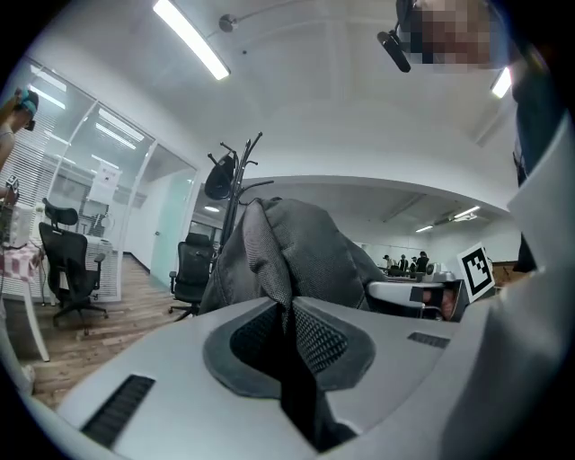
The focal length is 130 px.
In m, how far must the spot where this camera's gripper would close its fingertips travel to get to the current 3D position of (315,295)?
0.022

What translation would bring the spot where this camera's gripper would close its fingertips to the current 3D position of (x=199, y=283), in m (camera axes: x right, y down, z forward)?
(-1.200, 0.679, 1.527)

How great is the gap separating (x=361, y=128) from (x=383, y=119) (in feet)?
1.562

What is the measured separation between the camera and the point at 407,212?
433.3 cm

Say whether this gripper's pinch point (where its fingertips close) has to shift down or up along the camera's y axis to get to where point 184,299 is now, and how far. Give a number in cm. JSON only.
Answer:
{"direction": "down", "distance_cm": 70.9}

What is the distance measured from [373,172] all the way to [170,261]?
11.227 ft

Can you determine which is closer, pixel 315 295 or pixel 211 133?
pixel 315 295

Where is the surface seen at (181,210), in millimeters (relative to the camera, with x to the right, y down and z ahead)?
(-1797, -352, 2006)

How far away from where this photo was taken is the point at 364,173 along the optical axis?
4.901ft

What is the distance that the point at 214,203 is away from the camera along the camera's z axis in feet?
14.458

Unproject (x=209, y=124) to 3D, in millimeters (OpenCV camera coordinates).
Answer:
(-1432, -2016, 1971)

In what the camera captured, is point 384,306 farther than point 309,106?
No

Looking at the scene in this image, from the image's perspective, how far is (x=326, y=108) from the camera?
1.841m

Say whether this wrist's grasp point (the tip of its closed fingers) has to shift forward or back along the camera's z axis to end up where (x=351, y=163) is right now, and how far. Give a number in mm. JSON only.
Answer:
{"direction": "forward", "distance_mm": 1458}

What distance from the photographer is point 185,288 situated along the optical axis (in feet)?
4.555

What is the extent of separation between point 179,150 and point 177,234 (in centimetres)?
142.0

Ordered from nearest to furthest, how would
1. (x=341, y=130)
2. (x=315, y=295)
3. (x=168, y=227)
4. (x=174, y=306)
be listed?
1. (x=315, y=295)
2. (x=174, y=306)
3. (x=341, y=130)
4. (x=168, y=227)

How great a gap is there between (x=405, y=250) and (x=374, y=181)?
553.3 centimetres

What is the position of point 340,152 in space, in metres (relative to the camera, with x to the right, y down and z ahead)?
(0.763, -1.089, 1.645)

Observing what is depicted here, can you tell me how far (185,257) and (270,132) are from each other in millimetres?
2401

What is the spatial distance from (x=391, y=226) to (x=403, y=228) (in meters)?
0.643

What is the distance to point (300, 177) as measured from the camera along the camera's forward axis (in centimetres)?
177.2

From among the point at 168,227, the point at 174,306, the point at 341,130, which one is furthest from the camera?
the point at 168,227

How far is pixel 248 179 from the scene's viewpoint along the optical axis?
2.011 metres

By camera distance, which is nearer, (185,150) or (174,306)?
(174,306)

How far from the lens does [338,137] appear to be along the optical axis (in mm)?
1696

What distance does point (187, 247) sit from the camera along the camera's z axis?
5.311 feet
